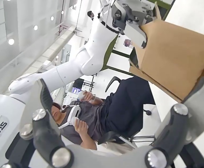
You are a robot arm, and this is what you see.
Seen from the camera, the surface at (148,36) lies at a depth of 17.3 cm.
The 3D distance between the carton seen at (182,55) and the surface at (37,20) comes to 692.2 cm.
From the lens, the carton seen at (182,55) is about 13.8 cm away.
